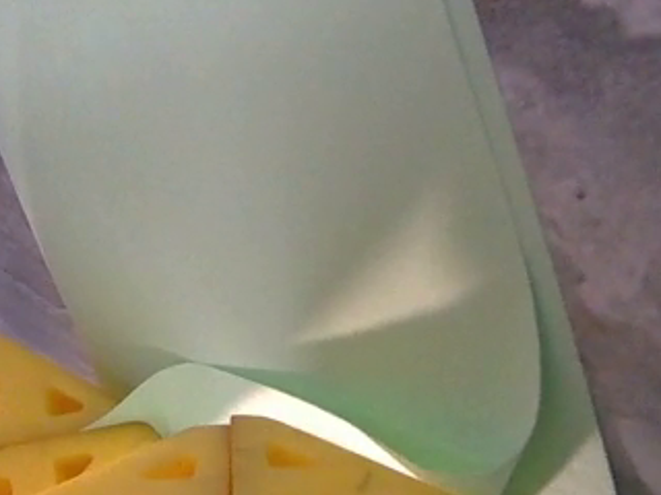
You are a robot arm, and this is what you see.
i need the depth for the point at (562,151)
I need it in cm. No need to be exact. Say it as you would aloud. -> six centimetres
What is the direct line distance between the point at (246,234) and the point at (471,425) in cm? No need to be exact. Say it as you would aloud. -> three centimetres
How far apart are the point at (399,178) and the point at (606,320) in real space, point to point in cm? No need to be exact. Say it as you would aloud. -> two centimetres
What's farther from the viewpoint: the point at (246,234) or the point at (606,320)? -> the point at (246,234)
What's the camera's distance to the point at (471,425) in cm? No need to be exact. Say it as you would aloud. -> eight centimetres
Find the distance between the point at (337,229) and the camera. I need it in cm. No need to be exact. Say it as you would aloud. -> nine centimetres
